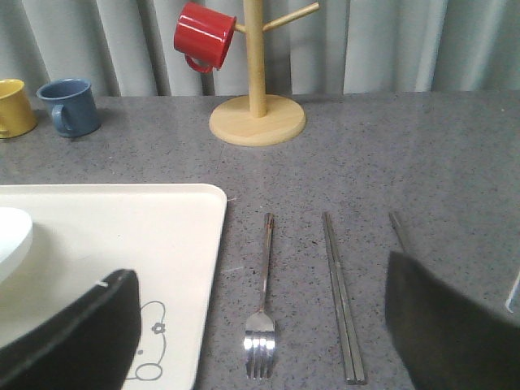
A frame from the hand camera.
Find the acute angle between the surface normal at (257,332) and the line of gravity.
~1°
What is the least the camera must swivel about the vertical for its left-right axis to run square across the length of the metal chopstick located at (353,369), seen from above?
~2°
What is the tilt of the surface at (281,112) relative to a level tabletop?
~1°
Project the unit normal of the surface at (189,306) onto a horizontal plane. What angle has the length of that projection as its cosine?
~90°
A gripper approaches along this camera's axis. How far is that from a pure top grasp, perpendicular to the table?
~51°
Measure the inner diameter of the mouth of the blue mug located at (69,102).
~0.065 m
